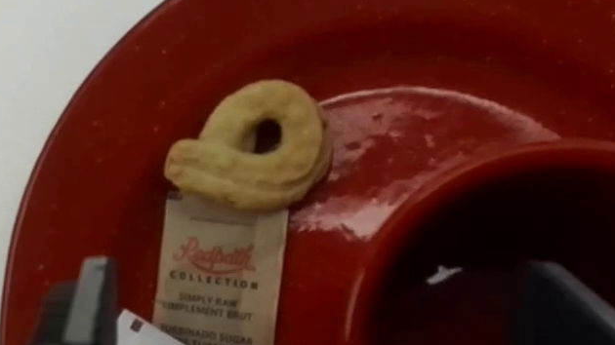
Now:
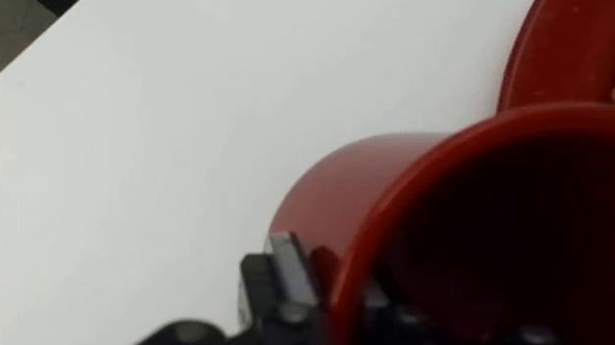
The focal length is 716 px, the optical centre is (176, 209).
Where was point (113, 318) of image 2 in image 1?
out of view
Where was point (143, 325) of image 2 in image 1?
out of view
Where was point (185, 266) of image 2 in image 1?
out of view
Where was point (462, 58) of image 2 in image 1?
[80, 70]
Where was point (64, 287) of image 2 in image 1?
out of view
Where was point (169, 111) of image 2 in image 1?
out of view
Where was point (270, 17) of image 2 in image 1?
out of view
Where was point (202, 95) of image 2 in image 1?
out of view
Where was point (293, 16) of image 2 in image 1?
out of view
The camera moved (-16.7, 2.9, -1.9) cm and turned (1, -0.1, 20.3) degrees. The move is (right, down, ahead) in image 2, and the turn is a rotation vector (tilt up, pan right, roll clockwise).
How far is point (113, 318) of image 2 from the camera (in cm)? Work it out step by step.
In image 1: out of view, so can't triangulate
Estimated depth ≈ 32.5 cm
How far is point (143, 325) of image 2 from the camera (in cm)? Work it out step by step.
In image 1: out of view, so can't triangulate
Estimated depth ≈ 32.2 cm
